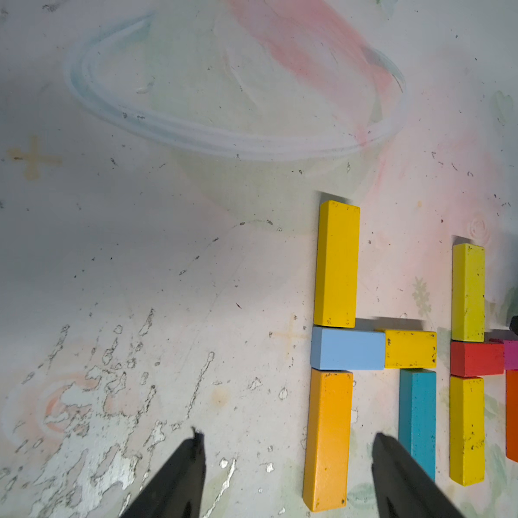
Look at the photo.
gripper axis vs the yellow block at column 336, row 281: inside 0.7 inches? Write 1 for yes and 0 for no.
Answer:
0
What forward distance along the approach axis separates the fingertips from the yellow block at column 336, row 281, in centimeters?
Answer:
It's 13.1 centimeters.
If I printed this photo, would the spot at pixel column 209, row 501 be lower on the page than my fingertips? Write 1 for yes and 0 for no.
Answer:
1.
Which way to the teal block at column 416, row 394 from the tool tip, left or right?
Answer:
Pretty sure it's right.
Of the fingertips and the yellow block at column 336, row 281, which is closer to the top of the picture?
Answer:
The yellow block at column 336, row 281 is closer to the top edge than the fingertips.
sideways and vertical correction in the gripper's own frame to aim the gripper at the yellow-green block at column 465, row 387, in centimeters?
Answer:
The gripper should go 16.5 centimeters to the right and 12.3 centimeters down.
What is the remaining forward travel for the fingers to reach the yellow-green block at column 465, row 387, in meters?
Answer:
Estimated 0.135 meters.
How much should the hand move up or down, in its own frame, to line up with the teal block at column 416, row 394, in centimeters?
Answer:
In the end effector's frame, the vertical correction needed to align with the teal block at column 416, row 394 is 10.9 centimeters down.
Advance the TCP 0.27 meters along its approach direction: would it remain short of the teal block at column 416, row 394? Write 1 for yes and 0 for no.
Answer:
0
